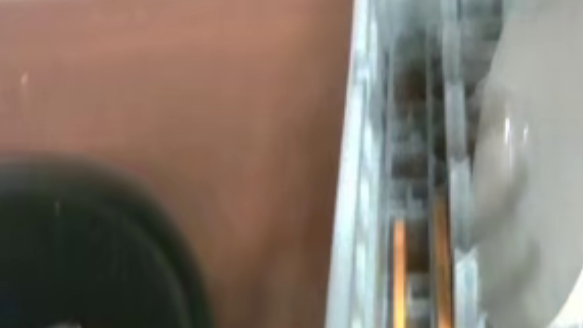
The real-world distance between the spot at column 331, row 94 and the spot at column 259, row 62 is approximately eight centimetres.
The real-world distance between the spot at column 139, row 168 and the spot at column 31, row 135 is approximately ten centimetres.
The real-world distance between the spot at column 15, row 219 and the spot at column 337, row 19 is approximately twenty-nine centimetres.
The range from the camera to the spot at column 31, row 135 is fifty-five centimetres.
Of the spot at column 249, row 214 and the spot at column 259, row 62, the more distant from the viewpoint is the spot at column 259, row 62.
